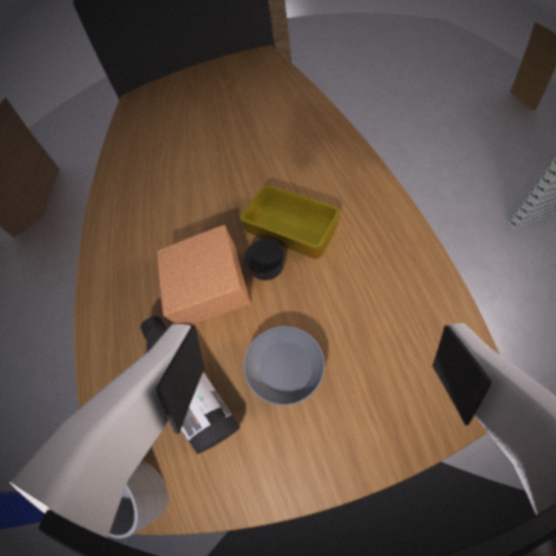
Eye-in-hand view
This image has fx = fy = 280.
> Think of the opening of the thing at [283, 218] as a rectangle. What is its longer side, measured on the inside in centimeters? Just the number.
11.1
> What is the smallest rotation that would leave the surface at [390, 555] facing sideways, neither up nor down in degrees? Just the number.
0
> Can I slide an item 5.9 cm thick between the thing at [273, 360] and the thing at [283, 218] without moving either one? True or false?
true
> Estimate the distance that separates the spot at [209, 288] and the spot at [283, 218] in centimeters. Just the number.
15.2
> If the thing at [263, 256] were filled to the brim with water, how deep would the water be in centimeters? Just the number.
2.0
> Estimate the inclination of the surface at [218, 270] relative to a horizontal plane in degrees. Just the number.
0
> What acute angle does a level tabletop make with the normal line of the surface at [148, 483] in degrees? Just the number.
3
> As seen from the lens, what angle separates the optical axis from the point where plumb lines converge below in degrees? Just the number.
27
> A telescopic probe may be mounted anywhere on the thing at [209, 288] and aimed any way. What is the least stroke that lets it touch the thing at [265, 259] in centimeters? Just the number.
0.9
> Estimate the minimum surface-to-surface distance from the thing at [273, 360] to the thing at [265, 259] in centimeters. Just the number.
6.7
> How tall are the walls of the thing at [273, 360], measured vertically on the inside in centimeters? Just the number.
1.9
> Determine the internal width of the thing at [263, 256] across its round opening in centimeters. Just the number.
4.8
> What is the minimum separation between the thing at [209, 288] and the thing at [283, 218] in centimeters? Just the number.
2.7
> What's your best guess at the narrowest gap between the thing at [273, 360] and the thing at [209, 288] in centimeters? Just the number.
4.7
